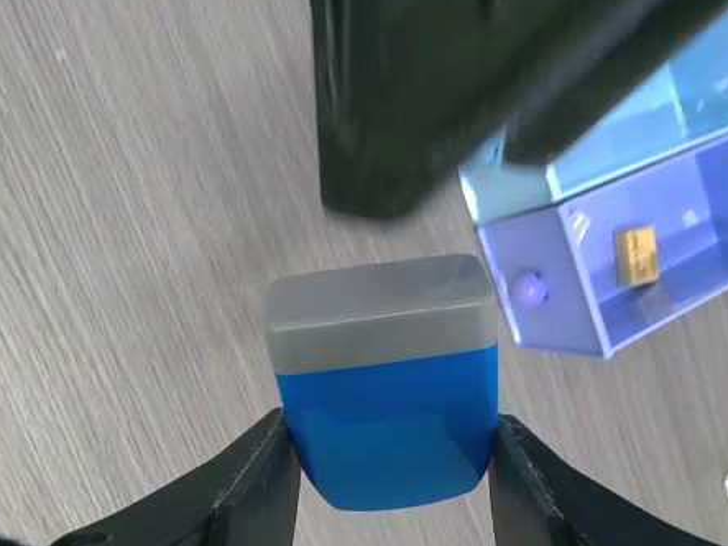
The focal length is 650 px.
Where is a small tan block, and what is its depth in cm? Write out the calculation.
Pixel: (636, 252)
Edge pixels: (634, 227), (639, 286)
Size in pixels = √((639 − 634)² + (286 − 227)²) = 59 px
Physical size ≈ 3.4 cm
Distance from the camera = focal length × physical size ÷ size in pixels = 650 × 3.4 ÷ 59 = 37.5 cm
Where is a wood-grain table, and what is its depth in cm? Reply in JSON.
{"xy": [79, 201], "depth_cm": 28.2}
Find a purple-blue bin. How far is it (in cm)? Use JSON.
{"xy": [718, 226], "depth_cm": 41.0}
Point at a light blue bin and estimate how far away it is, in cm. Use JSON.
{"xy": [669, 111], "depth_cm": 39.7}
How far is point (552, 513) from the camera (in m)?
0.09
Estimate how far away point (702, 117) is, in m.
0.39
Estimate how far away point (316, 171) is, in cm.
32.1
